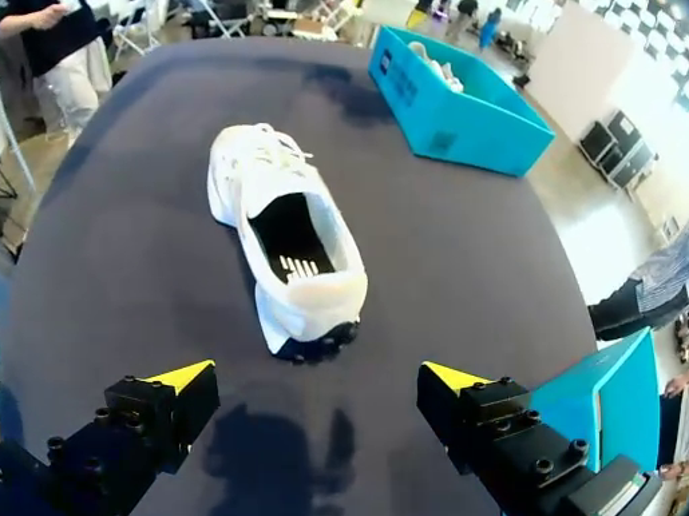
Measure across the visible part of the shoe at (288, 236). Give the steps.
Real span ≈ 8.4 cm
Edges: (245, 255), (342, 215)
Span in the image = √((342 − 245)² + (255 − 215)²) = 105 px
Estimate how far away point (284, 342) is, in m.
0.239
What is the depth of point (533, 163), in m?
0.452
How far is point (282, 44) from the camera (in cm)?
62.7
